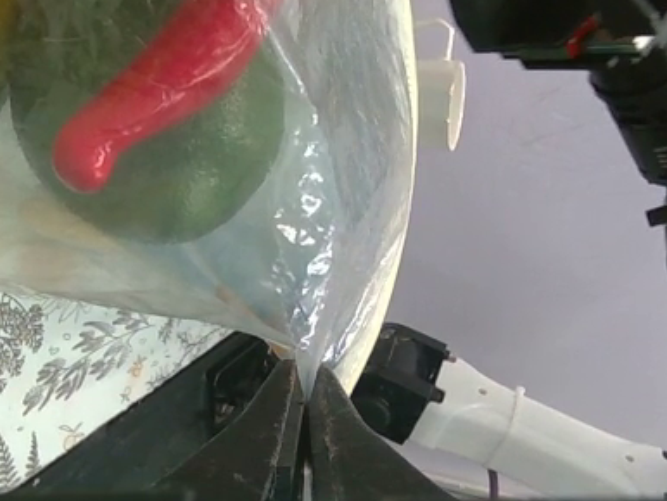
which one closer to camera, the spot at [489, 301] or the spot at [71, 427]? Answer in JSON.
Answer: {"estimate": "spot at [71, 427]"}
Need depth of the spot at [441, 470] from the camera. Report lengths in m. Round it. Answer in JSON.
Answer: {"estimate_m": 0.83}
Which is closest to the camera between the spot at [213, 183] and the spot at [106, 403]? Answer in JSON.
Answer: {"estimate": "spot at [213, 183]"}
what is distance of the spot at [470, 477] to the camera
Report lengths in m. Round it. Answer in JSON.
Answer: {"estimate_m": 0.81}
